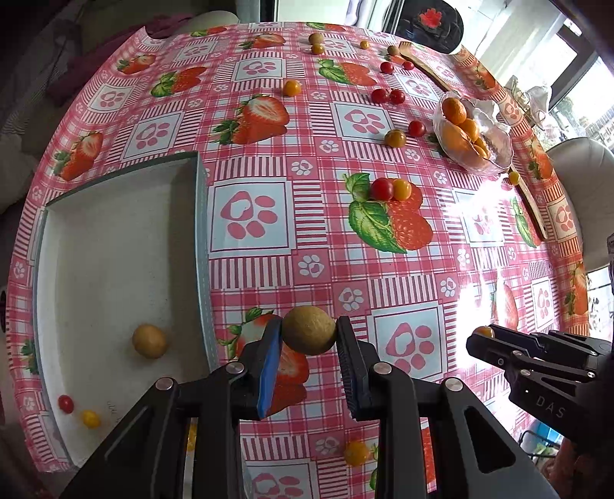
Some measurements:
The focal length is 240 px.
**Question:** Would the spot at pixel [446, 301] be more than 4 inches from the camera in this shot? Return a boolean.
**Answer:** true

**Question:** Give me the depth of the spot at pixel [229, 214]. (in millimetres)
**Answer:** It's about 188 millimetres away.

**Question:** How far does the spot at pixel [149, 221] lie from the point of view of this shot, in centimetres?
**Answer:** Around 17.6 centimetres.

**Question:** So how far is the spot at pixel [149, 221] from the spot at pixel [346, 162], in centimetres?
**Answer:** It comes to 19.4 centimetres.

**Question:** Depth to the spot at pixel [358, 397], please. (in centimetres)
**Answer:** About 6.5 centimetres from the camera.

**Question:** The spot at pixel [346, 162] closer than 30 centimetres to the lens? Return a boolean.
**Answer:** true

